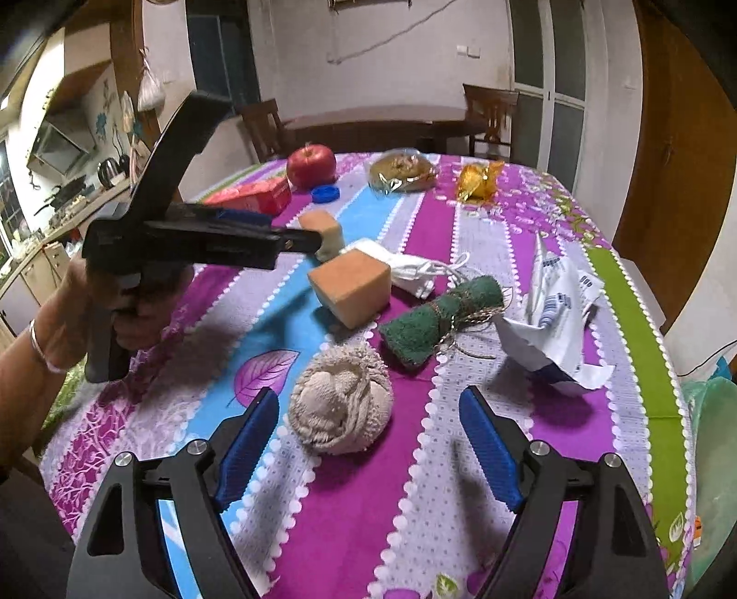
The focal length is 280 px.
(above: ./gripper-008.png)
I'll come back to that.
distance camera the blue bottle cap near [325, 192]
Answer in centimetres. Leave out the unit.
37.6

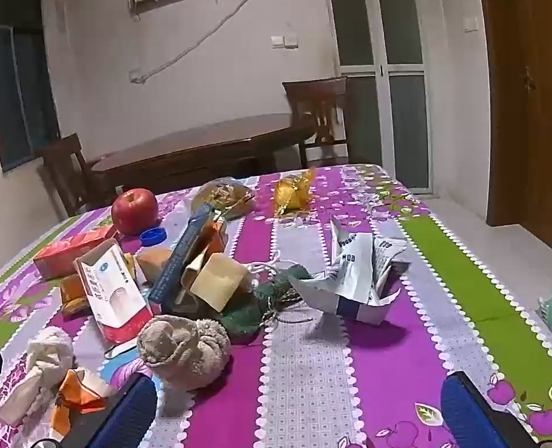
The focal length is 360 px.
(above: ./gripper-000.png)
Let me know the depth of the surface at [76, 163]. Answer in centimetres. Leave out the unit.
210.0

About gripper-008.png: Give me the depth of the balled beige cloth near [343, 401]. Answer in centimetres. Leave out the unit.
10.9

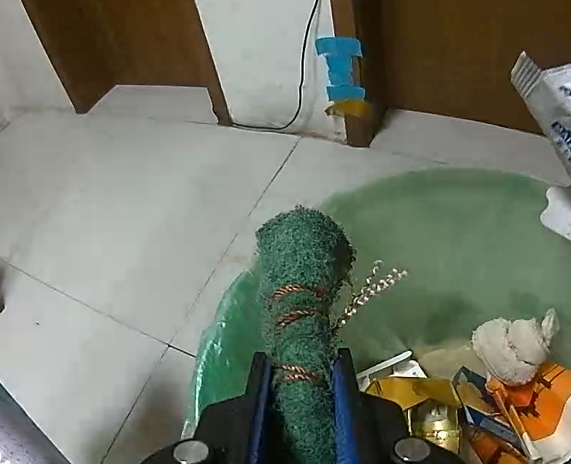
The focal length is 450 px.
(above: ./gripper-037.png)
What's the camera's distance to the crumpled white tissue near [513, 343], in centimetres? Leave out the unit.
24.1

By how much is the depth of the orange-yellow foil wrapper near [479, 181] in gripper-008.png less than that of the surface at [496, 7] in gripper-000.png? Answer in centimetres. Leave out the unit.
117.1

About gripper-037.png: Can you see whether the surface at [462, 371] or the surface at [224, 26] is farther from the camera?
surface at [224, 26]

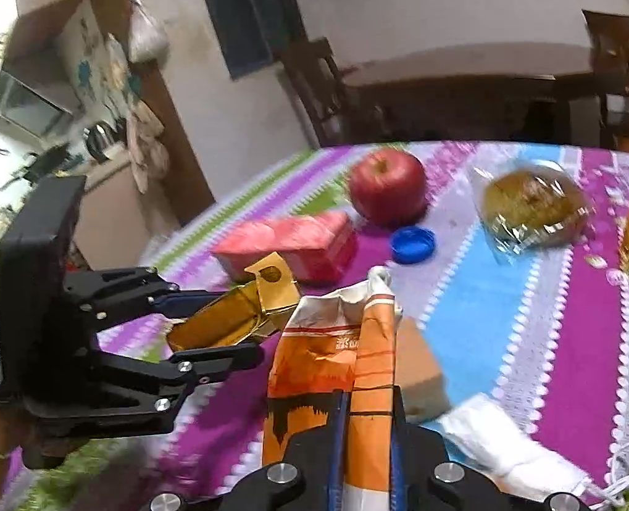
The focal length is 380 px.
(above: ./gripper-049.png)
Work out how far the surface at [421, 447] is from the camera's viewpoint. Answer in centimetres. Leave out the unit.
8.3

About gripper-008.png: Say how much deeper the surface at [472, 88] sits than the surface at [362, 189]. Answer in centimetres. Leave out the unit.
105.7

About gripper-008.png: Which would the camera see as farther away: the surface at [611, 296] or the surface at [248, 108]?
surface at [248, 108]

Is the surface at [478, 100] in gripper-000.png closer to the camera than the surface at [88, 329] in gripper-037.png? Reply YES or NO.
NO.

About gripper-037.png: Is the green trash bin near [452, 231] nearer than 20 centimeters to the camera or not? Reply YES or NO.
NO.

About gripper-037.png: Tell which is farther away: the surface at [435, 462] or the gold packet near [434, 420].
gold packet near [434, 420]

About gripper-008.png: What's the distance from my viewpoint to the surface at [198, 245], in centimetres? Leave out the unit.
13.0

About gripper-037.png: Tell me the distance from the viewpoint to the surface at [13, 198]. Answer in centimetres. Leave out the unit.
158.2

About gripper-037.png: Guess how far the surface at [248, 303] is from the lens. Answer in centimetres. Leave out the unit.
20.4

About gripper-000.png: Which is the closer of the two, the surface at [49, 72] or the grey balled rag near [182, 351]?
grey balled rag near [182, 351]

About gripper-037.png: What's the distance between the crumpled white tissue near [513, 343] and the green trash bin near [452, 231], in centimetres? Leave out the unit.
7.9

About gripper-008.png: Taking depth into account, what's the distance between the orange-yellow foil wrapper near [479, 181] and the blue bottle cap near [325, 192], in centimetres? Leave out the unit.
21.4

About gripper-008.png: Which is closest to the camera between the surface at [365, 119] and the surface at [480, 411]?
surface at [480, 411]

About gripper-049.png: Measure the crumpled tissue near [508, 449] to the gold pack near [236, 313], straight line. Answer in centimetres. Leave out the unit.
17.0

